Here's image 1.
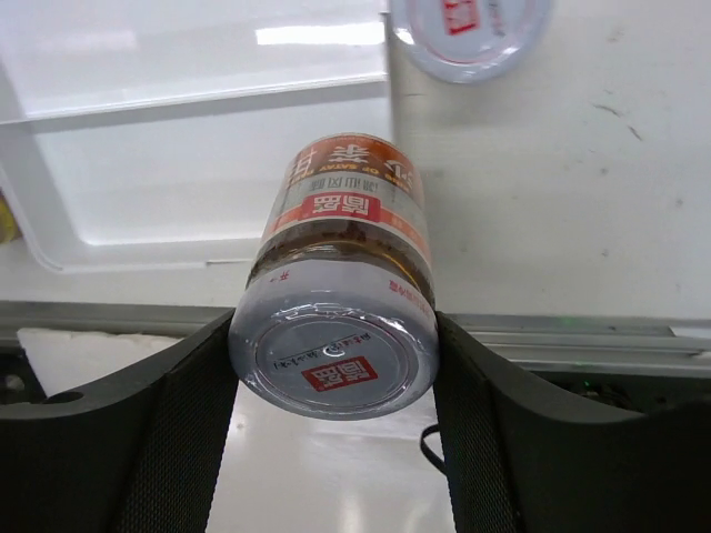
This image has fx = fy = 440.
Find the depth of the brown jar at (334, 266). 11.7 cm
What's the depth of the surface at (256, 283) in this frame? 12.3 cm
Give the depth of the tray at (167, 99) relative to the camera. 28.5 cm
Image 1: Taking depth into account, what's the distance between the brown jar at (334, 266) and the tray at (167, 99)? 23.5 cm
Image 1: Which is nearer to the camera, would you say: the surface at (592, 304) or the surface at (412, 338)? the surface at (412, 338)
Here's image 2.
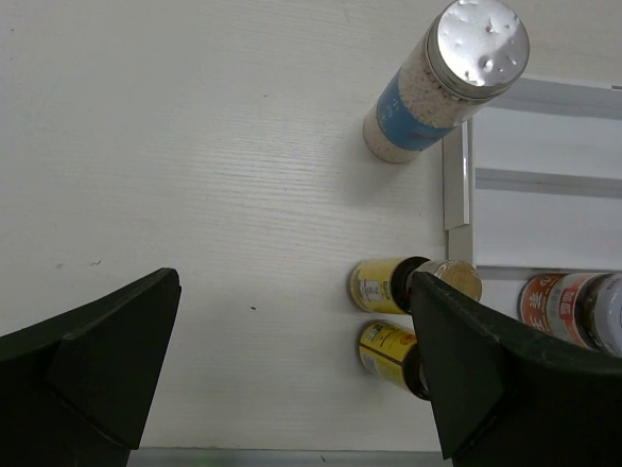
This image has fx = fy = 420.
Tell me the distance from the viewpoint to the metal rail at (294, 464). 33.2 cm
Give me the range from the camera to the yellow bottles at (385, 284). 26.6 cm
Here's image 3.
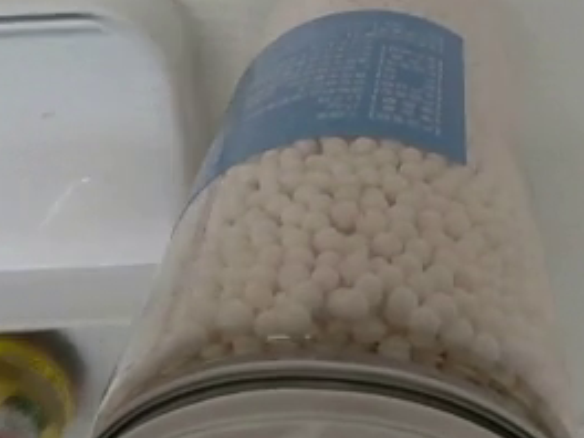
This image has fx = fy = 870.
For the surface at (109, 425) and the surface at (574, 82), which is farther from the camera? the surface at (574, 82)
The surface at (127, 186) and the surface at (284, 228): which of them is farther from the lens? the surface at (127, 186)
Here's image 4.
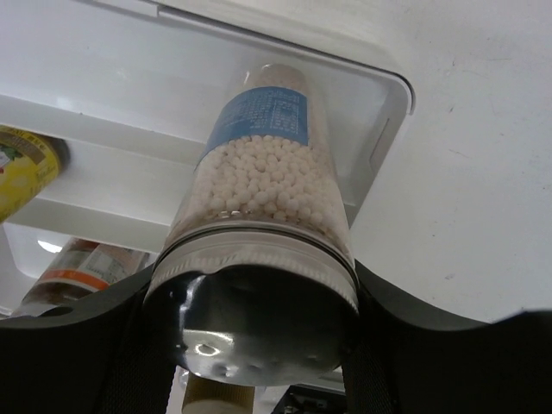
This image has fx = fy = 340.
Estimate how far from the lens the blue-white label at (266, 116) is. 13.6 cm
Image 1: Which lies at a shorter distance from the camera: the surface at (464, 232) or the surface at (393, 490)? the surface at (464, 232)
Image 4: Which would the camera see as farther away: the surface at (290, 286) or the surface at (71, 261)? the surface at (71, 261)
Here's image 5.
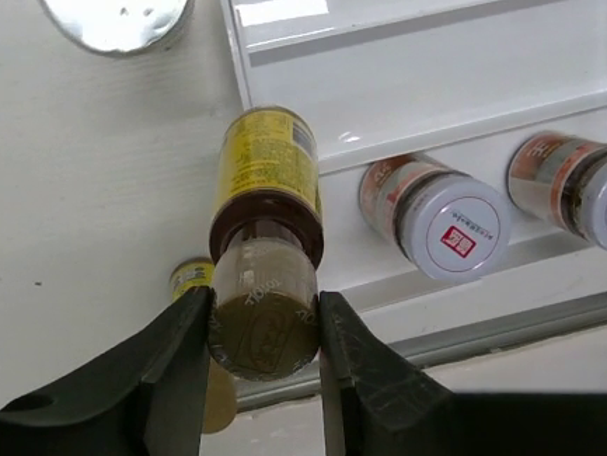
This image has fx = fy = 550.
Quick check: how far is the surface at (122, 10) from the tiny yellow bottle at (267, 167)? 8.2 cm
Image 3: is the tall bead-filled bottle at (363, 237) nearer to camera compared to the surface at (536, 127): yes
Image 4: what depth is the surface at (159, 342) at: 9.1 cm
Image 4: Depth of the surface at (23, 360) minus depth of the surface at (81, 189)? -20.4 cm
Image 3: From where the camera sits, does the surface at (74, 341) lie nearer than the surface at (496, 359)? no
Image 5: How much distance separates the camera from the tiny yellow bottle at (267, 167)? 18.8 cm
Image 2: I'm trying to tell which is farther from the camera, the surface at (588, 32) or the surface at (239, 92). the surface at (588, 32)
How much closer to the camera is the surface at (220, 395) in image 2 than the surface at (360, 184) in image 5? 6.2 cm
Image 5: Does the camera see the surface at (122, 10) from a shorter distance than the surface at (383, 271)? yes
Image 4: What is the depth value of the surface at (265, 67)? 19.3 cm
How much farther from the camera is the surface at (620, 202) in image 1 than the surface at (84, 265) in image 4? 4.1 cm
